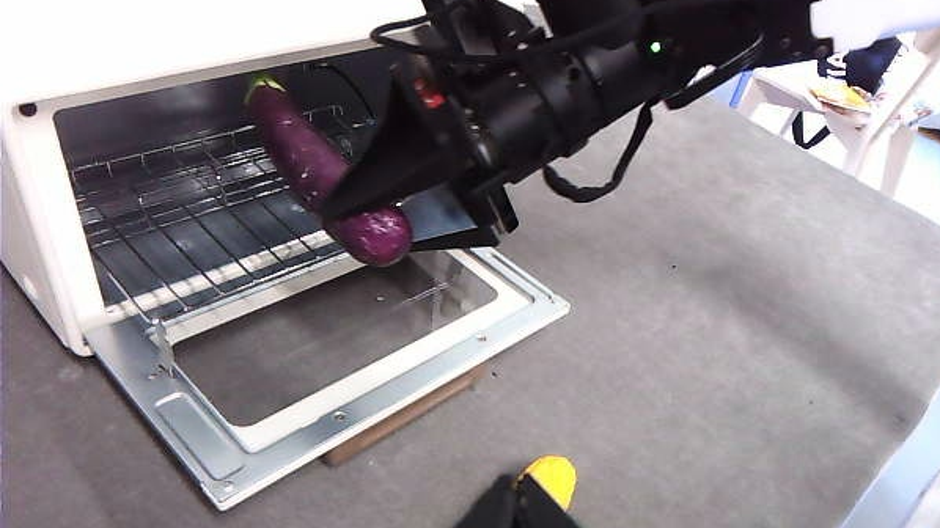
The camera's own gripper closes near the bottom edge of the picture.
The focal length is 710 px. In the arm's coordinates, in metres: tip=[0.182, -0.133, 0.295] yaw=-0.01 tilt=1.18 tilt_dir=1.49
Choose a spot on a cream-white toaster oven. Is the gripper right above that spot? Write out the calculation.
Cream-white toaster oven: at (49, 212)
Where the gripper would land: below the image
Error right in the image ≈ -0.228 m
Error up in the image ≈ 0.260 m
Image right, in the arm's axes = (cos(yaw), sin(yaw)) = (cos(-0.01), sin(-0.01)) = (1.000, -0.010)
Image up, in the arm's axes = (-sin(yaw), cos(yaw)) = (0.010, 1.000)
Move = error right × image right + error up × image up = -0.228 × (1.000, -0.010) + 0.260 × (0.010, 1.000) = (-0.225, 0.262) m
Goal = tip + move = (0.182, -0.133) + (-0.225, 0.262) = (-0.043, 0.129) m
Distance to move = √((-0.225)² + 0.262²) = 0.345 m
Lined up (within 0.02 m)? 0.345 ≥ 0.02, so no
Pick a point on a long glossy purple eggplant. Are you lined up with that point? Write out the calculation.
Long glossy purple eggplant: at (321, 175)
Where the gripper would land: below the image
Error right in the image ≈ -0.094 m
Error up in the image ≈ 0.308 m
Image right, in the arm's axes = (cos(yaw), sin(yaw)) = (cos(-0.01), sin(-0.01)) = (1.000, -0.010)
Image up, in the arm's axes = (-sin(yaw), cos(yaw)) = (0.010, 1.000)
Move = error right × image right + error up × image up = -0.094 × (1.000, -0.010) + 0.308 × (0.010, 1.000) = (-0.091, 0.309) m
Goal = tip + move = (0.182, -0.133) + (-0.091, 0.309) = (0.091, 0.176) m
Distance to move = √((-0.091)² + 0.309²) = 0.322 m
Lined up (within 0.02 m)? 0.322 ≥ 0.02, so no
